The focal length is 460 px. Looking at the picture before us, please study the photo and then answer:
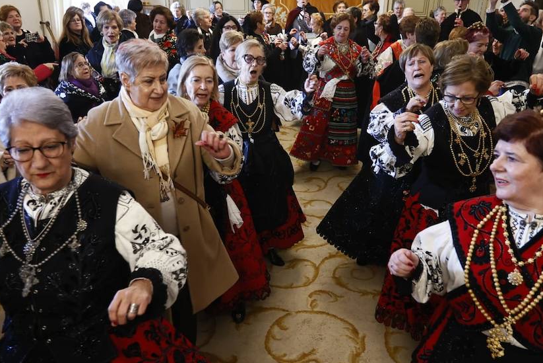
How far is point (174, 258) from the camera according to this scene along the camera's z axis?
4.78 ft

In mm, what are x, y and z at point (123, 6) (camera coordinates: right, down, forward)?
(-2943, -3467, 9135)

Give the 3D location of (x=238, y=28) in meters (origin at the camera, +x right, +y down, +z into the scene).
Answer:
(-0.44, -2.06, 6.22)

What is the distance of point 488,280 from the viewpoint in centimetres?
142

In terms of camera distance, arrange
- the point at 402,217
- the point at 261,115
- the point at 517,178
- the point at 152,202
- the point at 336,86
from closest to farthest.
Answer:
1. the point at 517,178
2. the point at 152,202
3. the point at 402,217
4. the point at 261,115
5. the point at 336,86

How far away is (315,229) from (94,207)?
8.22 ft

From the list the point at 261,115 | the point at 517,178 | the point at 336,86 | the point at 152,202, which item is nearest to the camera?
the point at 517,178

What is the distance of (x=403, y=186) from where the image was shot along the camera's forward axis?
9.16ft

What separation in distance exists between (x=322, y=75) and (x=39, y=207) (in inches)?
146

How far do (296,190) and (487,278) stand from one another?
10.2ft

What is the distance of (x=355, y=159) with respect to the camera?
494 centimetres

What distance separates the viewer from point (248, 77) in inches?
119

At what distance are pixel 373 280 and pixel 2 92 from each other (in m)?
2.59

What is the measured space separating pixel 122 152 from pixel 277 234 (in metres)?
1.62

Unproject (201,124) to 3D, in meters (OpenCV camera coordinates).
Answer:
(-0.32, -0.26, 2.11)

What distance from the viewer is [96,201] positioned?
1466 mm

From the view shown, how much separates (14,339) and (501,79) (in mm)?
4478

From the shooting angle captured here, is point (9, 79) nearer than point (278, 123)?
Yes

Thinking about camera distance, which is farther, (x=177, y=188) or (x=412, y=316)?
(x=412, y=316)

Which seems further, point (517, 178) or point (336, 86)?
point (336, 86)

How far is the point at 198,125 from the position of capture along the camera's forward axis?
6.87 feet

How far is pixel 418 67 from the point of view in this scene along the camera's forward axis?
279 centimetres

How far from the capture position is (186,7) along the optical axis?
10.1 m
